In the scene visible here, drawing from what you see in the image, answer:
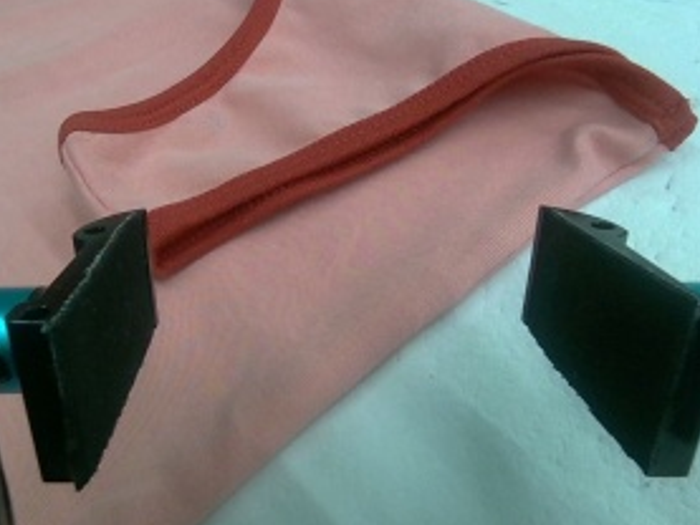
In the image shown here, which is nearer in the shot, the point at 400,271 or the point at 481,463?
the point at 481,463

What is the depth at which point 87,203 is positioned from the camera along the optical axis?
0.501ft

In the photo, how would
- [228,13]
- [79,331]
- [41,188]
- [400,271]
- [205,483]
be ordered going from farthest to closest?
1. [228,13]
2. [41,188]
3. [400,271]
4. [205,483]
5. [79,331]

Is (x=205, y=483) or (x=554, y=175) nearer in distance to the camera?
(x=205, y=483)

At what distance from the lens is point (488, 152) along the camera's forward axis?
0.16 m

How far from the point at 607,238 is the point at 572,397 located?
4.5cm

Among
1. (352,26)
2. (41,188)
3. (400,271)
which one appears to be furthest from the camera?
(352,26)

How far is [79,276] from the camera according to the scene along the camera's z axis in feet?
0.23

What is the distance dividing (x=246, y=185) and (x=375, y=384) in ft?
0.20

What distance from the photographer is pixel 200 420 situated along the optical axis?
11.7cm

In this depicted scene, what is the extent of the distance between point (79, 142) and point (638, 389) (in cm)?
15.9

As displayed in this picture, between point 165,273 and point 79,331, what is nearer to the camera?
point 79,331

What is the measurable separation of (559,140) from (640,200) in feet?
0.08

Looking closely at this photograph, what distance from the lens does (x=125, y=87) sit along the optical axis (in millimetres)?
197

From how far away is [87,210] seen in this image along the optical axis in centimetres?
15.4

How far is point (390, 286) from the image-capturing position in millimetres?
132

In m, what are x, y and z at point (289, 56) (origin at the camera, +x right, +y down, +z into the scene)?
(-0.022, -0.072, 0.190)

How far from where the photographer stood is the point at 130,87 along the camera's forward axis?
19.7 cm

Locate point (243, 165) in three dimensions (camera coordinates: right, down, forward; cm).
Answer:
(-3.2, -2.9, 16.0)

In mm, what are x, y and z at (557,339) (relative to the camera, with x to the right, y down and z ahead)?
(33, 12, 93)

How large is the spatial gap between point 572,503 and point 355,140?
9.7cm

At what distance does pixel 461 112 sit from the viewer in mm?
156

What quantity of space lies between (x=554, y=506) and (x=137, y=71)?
19.4cm
